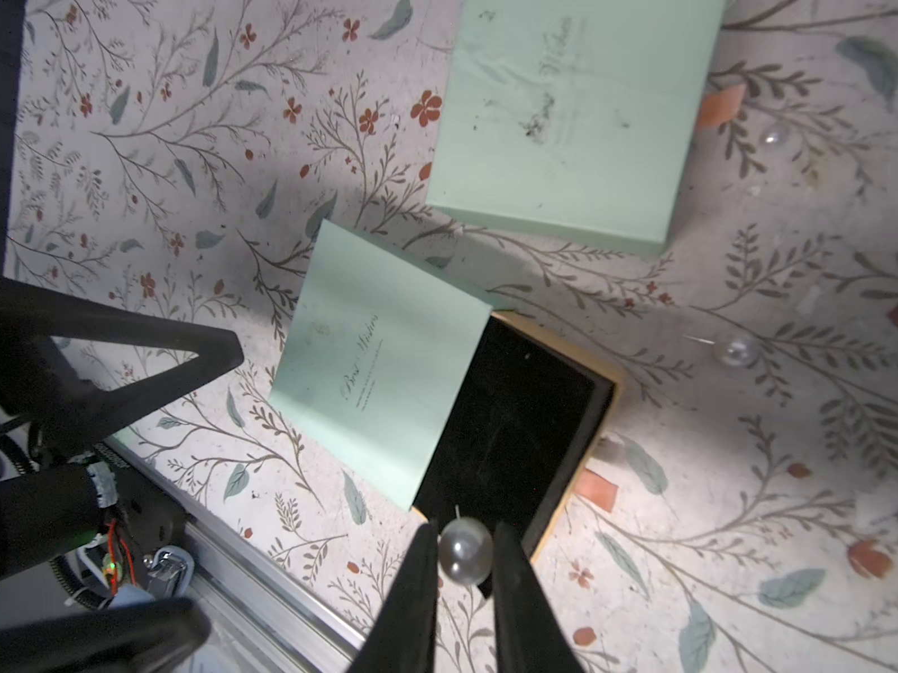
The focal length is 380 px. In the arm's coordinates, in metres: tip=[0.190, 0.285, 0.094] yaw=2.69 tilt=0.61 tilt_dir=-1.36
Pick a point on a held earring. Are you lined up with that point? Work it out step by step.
Held earring: at (464, 553)
Going straight down, the gripper lands at: (472, 545)
Offset right in the image ≈ 0.003 m
Offset up in the image ≈ 0.005 m (measured in the arm's xy plane; from this camera angle, the point appears below the landing spot)
Image right, in the arm's axes = (cos(yaw), sin(yaw)) = (cos(2.69), sin(2.69)) = (-0.900, 0.436)
Image up, in the arm's axes = (-sin(yaw), cos(yaw)) = (-0.436, -0.900)
Move = offset right · image right + offset up · image up = 0.003 · (-0.900, 0.436) + 0.005 · (-0.436, -0.900) = (-0.005, -0.003) m
New position = tip + move = (0.190, 0.285) + (-0.005, -0.003) = (0.185, 0.282) m
Length of the move = √((-0.005)² + (-0.003)²) = 0.006 m
Lined up (within 0.02 m)? 0.006 < 0.02, so yes
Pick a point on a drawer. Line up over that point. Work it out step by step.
Drawer: at (513, 431)
Going straight down, the gripper lands at: (472, 545)
Offset right in the image ≈ -0.004 m
Offset up in the image ≈ 0.017 m
Image right, in the arm's axes = (cos(yaw), sin(yaw)) = (cos(2.69), sin(2.69)) = (-0.900, 0.436)
Image up, in the arm's axes = (-sin(yaw), cos(yaw)) = (-0.436, -0.900)
Move = offset right · image right + offset up · image up = -0.004 · (-0.900, 0.436) + 0.017 · (-0.436, -0.900) = (-0.004, -0.017) m
New position = tip + move = (0.190, 0.285) + (-0.004, -0.017) = (0.186, 0.268) m
Length of the move = √((-0.004)² + (-0.017)²) = 0.017 m
Lined up before moving (within 0.02 m)? 0.017 < 0.02, so yes
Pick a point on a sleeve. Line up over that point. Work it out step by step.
Sleeve: at (379, 360)
Going straight down, the gripper lands at: (472, 545)
Offset right in the image ≈ -0.065 m
Offset up in the image ≈ 0.038 m
Image right, in the arm's axes = (cos(yaw), sin(yaw)) = (cos(2.69), sin(2.69)) = (-0.900, 0.436)
Image up, in the arm's axes = (-sin(yaw), cos(yaw)) = (-0.436, -0.900)
Move = offset right · image right + offset up · image up = -0.065 · (-0.900, 0.436) + 0.038 · (-0.436, -0.900) = (0.042, -0.063) m
New position = tip + move = (0.190, 0.285) + (0.042, -0.063) = (0.232, 0.222) m
Length of the move = √(0.042² + (-0.063)²) = 0.076 m
Lined up before moving (within 0.02 m)? 0.076 ≥ 0.02, so no
